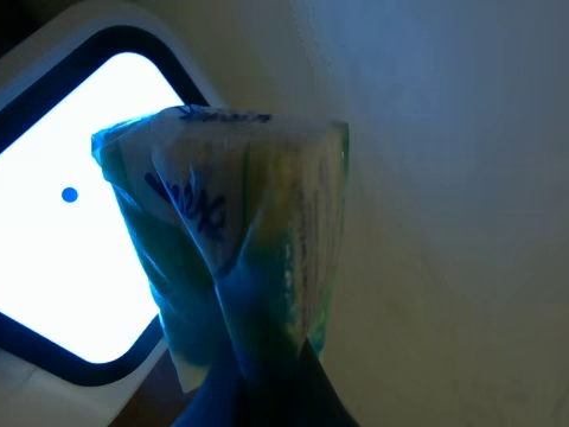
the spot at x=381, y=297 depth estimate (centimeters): 24.0
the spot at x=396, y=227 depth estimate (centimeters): 19.8
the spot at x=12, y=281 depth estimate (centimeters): 9.2
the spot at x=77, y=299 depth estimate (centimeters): 10.4
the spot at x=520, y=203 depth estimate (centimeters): 16.6
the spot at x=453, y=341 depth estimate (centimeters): 24.3
